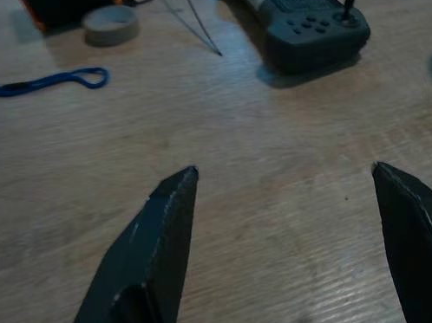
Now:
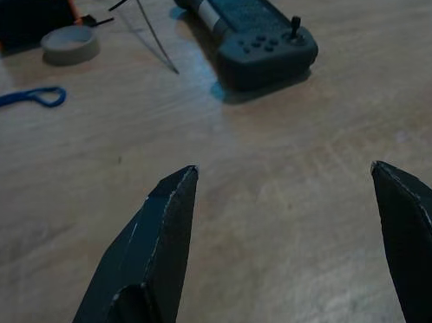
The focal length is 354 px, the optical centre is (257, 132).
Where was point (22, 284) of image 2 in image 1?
[77, 267]
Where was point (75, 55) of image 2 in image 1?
[117, 36]
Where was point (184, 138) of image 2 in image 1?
[231, 122]
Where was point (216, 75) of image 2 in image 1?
[261, 58]
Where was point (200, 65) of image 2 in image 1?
[244, 47]
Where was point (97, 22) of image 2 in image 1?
[137, 1]
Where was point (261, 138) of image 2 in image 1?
[312, 124]
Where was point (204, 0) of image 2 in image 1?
out of view
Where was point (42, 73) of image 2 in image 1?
[84, 53]
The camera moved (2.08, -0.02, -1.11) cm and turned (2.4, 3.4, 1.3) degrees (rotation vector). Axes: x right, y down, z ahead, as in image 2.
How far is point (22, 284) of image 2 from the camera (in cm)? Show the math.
In image 1: (77, 267)
Lens distortion: small
With the camera's turn undone = (77, 267) rotated by (-2.4, -3.4, -1.3) degrees = (50, 294)
Shift in x = 50 - 22 = 28 px
Pixels from centre = 50 - 257 = -207 px
Depth = (focal length * move right - pixels from centre * move ahead) / shift = (354 * 2.08 - (-207) * (-1.11)) / 28 = (736.32 - 229.77) / 28 = 506.55 / 28 = 18.1 cm
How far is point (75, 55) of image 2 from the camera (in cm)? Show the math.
In image 1: (117, 36)
Lens distortion: small
With the camera's turn undone = (117, 36) rotated by (-2.4, -3.4, -1.3) degrees = (92, 53)
Shift in x = 92 - 75 = 17 px
Pixels from centre = 92 - 257 = -165 px
Depth = (focal length * move right - pixels from centre * move ahead) / shift = (354 * 2.08 - (-165) * (-1.11)) / 17 = (736.32 - 183.15) / 17 = 553.17 / 17 = 32.5 cm
